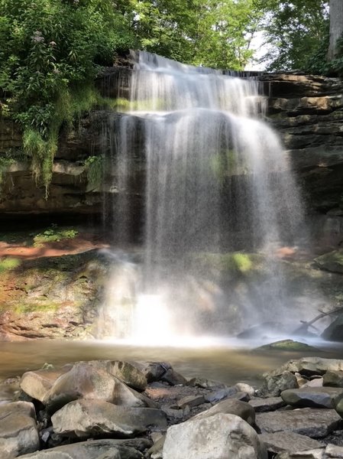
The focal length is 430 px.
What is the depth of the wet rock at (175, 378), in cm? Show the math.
Opposite edges: (166, 371), (186, 384)
Physical size ≈ 28.9 cm
Size in the image = √((186 - 166)² + (384 - 371)²) = 24 px
Distance from the camera = focal length · physical size / size in the image = 430 · 28.9 / 24 = 517.8 cm
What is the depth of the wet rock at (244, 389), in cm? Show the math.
Opposite edges: (235, 383), (255, 393)
Physical size ≈ 23.2 cm
Size in the image = √((255 - 235)² + (393 - 383)²) = 22 px
Distance from the camera = focal length · physical size / size in the image = 430 · 23.2 / 22 = 453.5 cm
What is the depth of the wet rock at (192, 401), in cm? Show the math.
Opposite edges: (177, 403), (205, 400)
Physical size ≈ 28.0 cm
Size in the image = √((205 - 177)² + (403 - 400)²) = 28 px
Distance from the camera = focal length · physical size / size in the image = 430 · 28.0 / 28 = 430.0 cm
